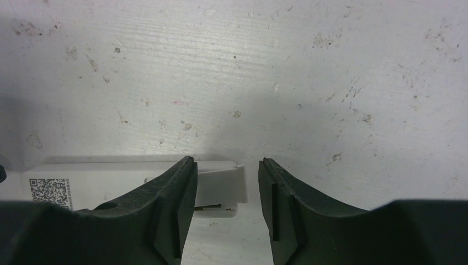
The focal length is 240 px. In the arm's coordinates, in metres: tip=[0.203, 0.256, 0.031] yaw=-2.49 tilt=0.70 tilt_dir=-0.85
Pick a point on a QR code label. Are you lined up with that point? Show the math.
QR code label: at (49, 189)
Going straight down, the gripper lands at: (229, 151)
Error right in the picture: about -0.122 m
Error up in the picture: about -0.023 m
Picture right, in the arm's axes = (cos(yaw), sin(yaw)) = (cos(-2.49), sin(-2.49)) = (-0.795, -0.606)
Picture up, in the arm's axes = (-sin(yaw), cos(yaw)) = (0.606, -0.795)
Move = error right * picture right + error up * picture up = -0.122 * (-0.795, -0.606) + (-0.023) * (0.606, -0.795) = (0.083, 0.092) m
Target = tip + move = (0.203, 0.256) + (0.083, 0.092) = (0.286, 0.348) m
Length of the move = sqrt(0.083^2 + 0.092^2) = 0.124 m
Lined up (within 0.02 m)? 0.124 >= 0.02, so no
